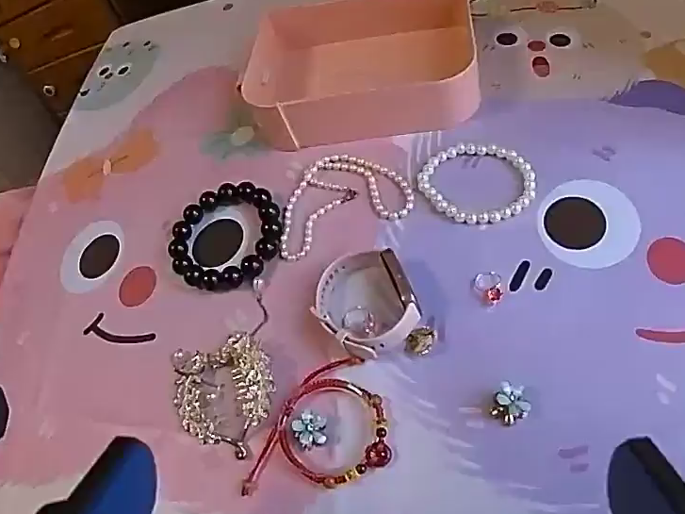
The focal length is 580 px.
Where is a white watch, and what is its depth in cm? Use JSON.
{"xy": [366, 286], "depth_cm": 35.5}
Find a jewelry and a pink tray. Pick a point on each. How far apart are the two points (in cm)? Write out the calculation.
Jewelry: at (513, 157), depth: about 37.6 cm
Pink tray: at (371, 64), depth: about 45.8 cm
Gap in the image plane: about 13.7 cm
Depth gap = 45.8 - 37.6 = 8.2 cm
Straight-line distance = sqrt(gap in the image plane^2 + depth gap^2) = sqrt(13.7^2 + 8.2^2) = 16.0 cm
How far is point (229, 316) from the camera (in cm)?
36.7
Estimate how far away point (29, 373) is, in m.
0.382
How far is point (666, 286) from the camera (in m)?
0.312
